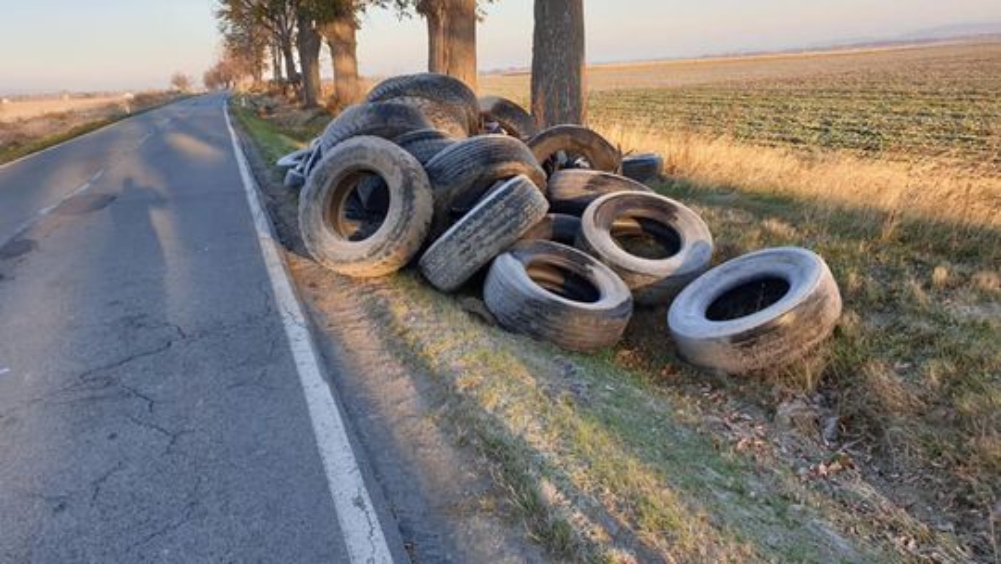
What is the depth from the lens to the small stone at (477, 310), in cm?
552.7
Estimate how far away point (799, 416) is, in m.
4.312
